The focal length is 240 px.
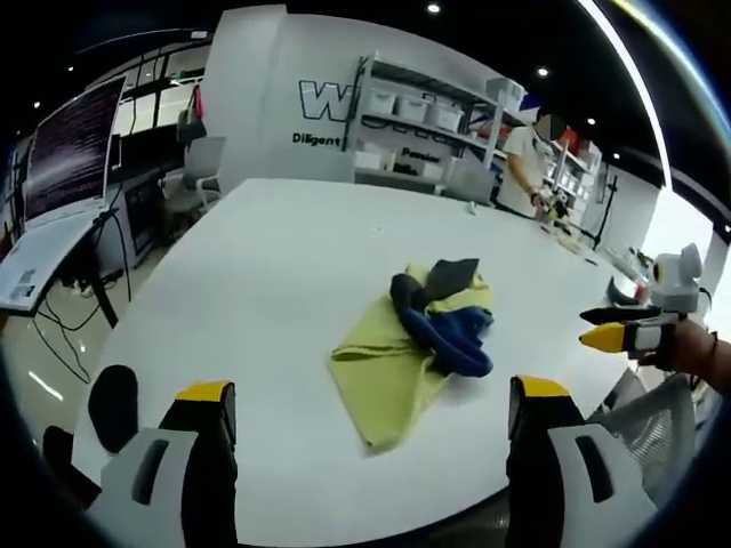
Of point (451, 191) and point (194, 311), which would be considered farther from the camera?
point (451, 191)

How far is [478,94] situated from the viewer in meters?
1.873

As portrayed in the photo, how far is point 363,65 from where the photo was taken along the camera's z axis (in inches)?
74.03

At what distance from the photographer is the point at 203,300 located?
0.285 m

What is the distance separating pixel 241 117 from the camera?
183.6 centimetres

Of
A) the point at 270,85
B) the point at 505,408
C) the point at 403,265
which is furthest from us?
the point at 270,85

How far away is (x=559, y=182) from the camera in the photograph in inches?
106.72

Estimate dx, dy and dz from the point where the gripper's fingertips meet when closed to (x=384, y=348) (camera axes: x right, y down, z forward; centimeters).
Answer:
(1.8, 3.7, 15.0)

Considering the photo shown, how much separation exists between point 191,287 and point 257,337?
0.522ft

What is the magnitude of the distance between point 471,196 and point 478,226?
68.82 inches

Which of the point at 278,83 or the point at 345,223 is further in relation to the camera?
the point at 278,83

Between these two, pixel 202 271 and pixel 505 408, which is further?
pixel 202 271

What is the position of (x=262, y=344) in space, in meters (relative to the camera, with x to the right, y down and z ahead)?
(-0.126, 0.081, 0.252)

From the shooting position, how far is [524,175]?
1247 millimetres

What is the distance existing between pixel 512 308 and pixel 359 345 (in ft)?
1.040

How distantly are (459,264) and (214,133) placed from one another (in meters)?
2.612

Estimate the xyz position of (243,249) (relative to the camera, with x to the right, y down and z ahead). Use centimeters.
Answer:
(-24.7, -4.7, 42.3)

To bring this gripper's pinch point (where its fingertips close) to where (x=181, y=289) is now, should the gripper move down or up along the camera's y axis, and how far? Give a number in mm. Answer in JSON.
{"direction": "up", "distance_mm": 26}

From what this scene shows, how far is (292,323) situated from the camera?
29.1cm

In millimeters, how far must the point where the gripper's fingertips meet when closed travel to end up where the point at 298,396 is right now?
128

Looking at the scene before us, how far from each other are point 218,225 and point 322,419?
0.513 metres

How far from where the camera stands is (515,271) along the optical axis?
568 mm

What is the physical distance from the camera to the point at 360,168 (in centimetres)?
203.1

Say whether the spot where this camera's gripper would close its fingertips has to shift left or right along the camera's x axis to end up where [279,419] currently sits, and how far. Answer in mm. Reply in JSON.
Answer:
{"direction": "left", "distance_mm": 81}

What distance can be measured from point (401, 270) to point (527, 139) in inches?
58.81

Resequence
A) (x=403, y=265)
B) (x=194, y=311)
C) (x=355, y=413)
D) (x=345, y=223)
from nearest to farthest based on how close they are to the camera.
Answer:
(x=355, y=413), (x=194, y=311), (x=403, y=265), (x=345, y=223)

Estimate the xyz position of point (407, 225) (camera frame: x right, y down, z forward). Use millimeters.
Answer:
(105, -141, 695)
